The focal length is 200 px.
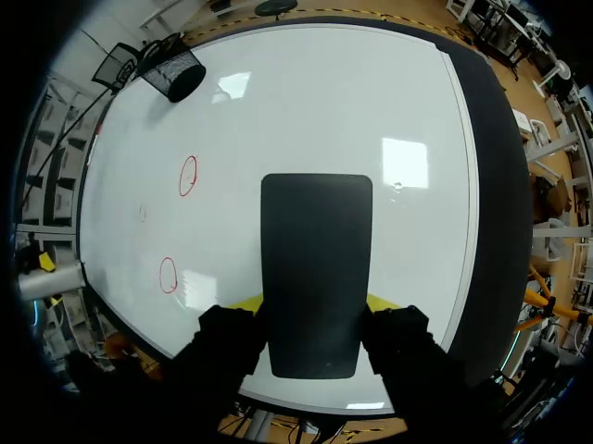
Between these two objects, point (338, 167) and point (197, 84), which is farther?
point (197, 84)

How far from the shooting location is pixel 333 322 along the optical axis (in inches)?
3.33

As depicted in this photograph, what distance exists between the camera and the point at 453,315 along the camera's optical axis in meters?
0.16

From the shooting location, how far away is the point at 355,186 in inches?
3.18

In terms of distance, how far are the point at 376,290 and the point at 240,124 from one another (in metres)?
0.23

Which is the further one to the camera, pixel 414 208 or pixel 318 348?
pixel 414 208

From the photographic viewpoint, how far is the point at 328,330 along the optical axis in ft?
0.28

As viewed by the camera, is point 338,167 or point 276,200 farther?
point 338,167

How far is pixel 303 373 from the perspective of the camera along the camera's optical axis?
0.284 ft

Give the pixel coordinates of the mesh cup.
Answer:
(173, 73)

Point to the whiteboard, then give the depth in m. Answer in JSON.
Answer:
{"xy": [306, 121], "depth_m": 0.189}

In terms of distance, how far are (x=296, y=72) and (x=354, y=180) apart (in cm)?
21.0

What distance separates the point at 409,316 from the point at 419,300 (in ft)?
0.40

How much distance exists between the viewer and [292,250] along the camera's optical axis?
8.3cm

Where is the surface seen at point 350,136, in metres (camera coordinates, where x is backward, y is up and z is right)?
(-0.183, 0.088, 0.042)

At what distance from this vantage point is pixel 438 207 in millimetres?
168

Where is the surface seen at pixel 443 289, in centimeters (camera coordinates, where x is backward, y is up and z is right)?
(-16.4, -7.1, 14.3)

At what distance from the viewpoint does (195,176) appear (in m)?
0.20

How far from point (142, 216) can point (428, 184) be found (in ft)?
1.24

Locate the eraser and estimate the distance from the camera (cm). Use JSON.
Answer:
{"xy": [315, 268], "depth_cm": 8.3}
